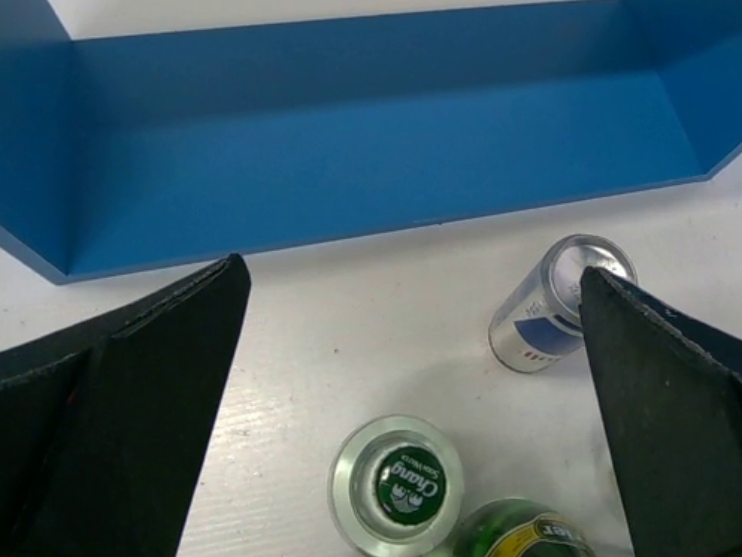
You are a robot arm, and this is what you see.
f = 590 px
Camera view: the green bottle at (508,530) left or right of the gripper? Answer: right
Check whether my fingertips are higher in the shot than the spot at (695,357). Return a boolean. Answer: True
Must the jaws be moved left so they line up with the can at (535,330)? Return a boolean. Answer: False
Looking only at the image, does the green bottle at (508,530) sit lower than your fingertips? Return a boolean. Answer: True
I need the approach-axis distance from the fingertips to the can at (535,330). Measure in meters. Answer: 0.075
